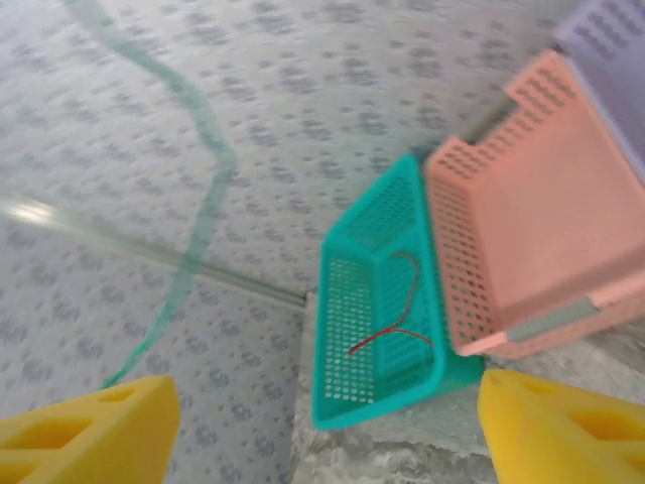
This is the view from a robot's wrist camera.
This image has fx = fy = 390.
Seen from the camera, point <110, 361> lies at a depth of 29.9 inches.
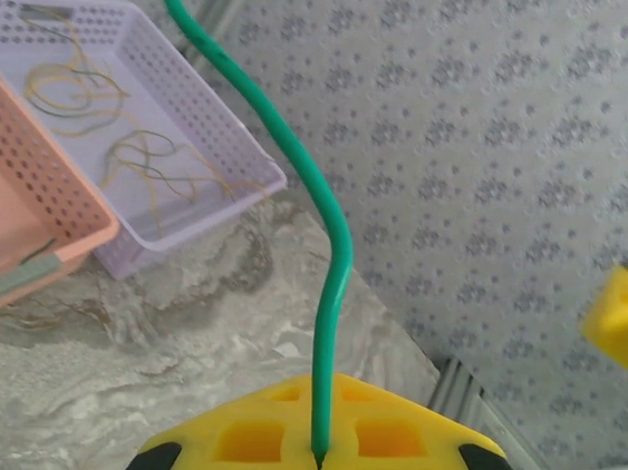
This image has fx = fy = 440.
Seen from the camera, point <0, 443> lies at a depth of 12.2 inches.
